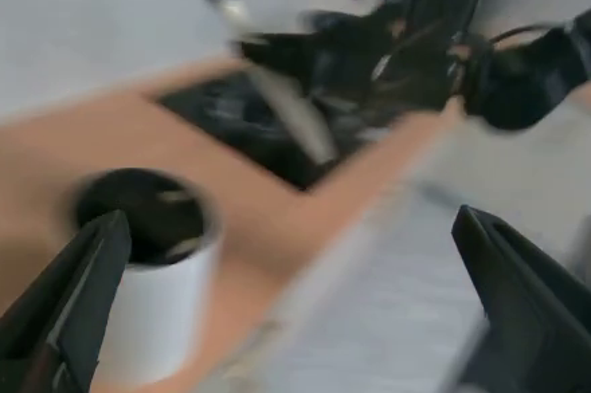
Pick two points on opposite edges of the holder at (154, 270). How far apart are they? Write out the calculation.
Real size ≈ 23.2 cm
Edges: (136, 167), (172, 373)
Size in pixels = √((172 − 136)² + (373 − 167)²) = 209 px
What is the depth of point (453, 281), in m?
1.89
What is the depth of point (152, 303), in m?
0.38
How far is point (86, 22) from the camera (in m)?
0.79
